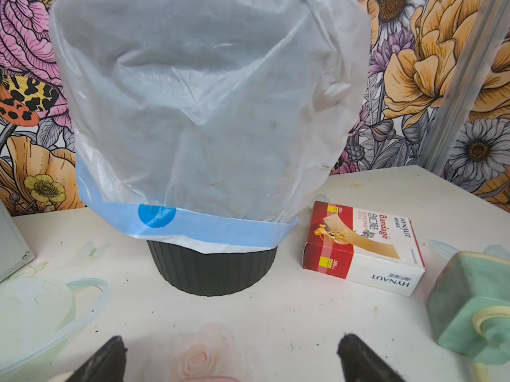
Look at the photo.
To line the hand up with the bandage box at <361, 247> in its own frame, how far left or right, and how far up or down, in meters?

In the gripper's frame, pointing the fingers straight at the bandage box at <361, 247> calls for a shift of 0.159 m right and 0.089 m down.

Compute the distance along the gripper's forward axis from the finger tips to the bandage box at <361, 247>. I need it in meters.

0.195 m forward.

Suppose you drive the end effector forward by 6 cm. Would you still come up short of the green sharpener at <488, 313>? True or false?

true

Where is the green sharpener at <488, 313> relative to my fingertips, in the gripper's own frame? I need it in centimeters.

Go 21.4 cm right, 7.9 cm down and 8.7 cm forward.

